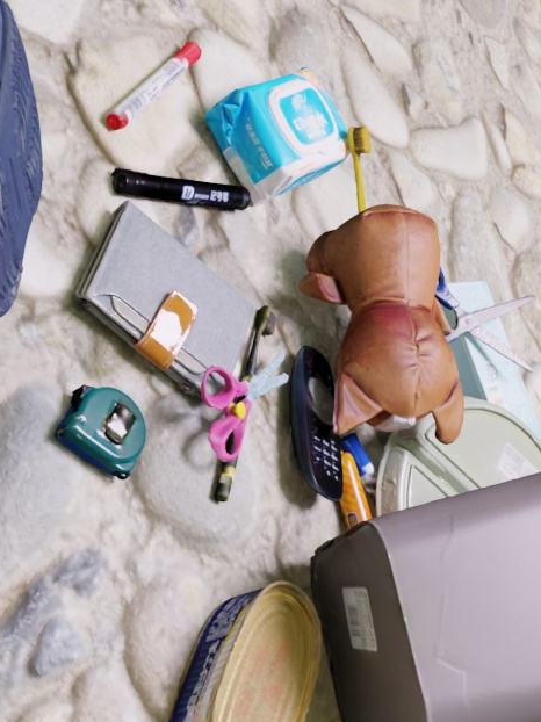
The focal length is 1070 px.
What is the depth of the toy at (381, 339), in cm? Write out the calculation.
Opposite edges: (405, 207), (442, 442)
True span: about 19.8 cm
Span in the image = sqrt((442 - 405)^2 + (442 - 207)^2) = 238 px
Depth = focal length * true span / span in the image = 1070 * 19.8 / 238 = 89.0 cm
